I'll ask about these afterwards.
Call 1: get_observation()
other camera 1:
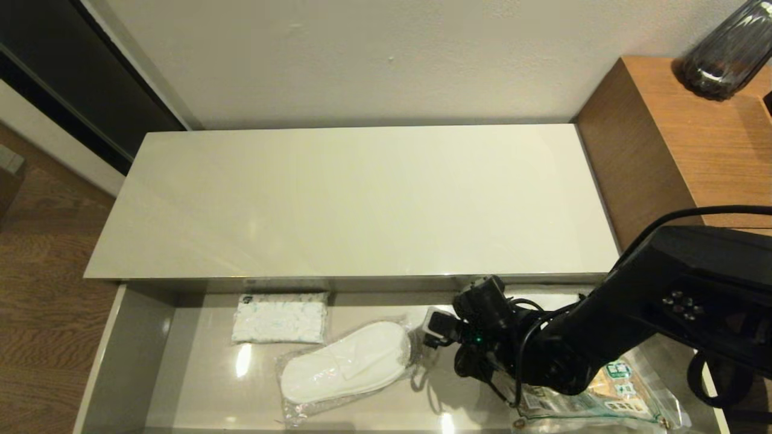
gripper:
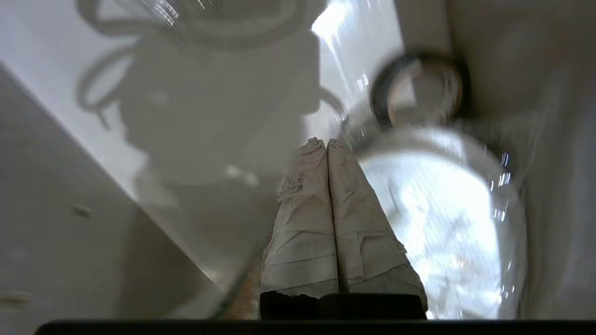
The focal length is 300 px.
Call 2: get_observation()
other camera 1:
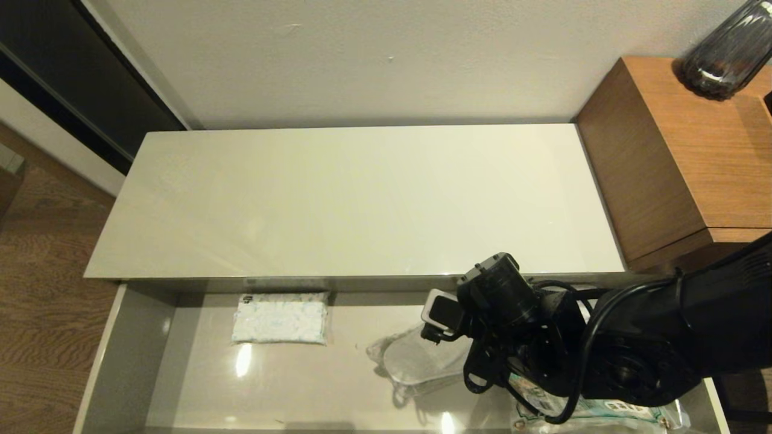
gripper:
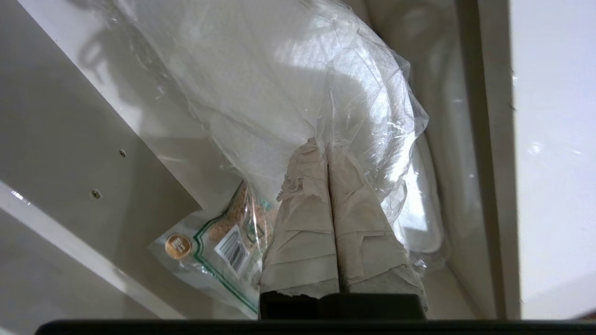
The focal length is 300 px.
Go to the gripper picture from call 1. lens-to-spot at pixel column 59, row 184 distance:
18 centimetres
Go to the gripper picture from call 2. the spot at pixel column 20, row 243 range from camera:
17 centimetres
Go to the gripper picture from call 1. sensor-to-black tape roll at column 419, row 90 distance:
20 centimetres
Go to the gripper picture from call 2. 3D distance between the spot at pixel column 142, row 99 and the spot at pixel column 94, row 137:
6 centimetres
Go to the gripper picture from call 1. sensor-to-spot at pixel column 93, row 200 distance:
20 centimetres
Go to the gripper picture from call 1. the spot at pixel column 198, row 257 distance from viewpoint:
26 centimetres
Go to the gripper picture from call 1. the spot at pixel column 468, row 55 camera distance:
18 centimetres
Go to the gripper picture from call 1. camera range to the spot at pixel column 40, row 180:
18 centimetres
